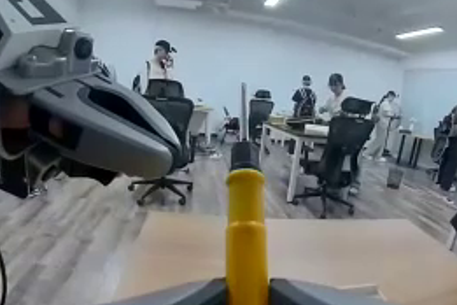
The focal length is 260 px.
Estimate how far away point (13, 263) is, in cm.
122.0
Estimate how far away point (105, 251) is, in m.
1.582
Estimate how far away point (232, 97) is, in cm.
519.3
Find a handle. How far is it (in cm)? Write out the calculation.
Pixel: (244, 274)
Edge pixels: (225, 283), (269, 282)
Apparent size = √((269 − 225)² + (283 − 282)²) = 44 px
Actual size ≈ 1.8 cm
Distance = focal length × actual size / apparent size = 260 × 1.8 / 44 = 10.6 cm
